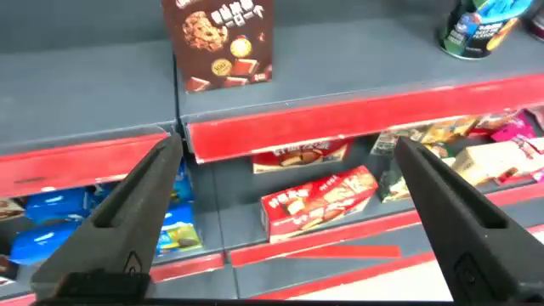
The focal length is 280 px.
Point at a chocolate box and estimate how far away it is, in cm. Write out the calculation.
Location: (222, 29)
Endpoints: (173, 46), (272, 46)
Apparent size = 272 − 173 = 99 px
True size ≈ 10.2 cm
Distance from the camera = focal length × true size ÷ apparent size = 280 × 10.2 ÷ 99 = 28.8 cm
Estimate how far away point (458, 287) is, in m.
0.08
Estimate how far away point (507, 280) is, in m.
0.06
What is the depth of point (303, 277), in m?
0.91
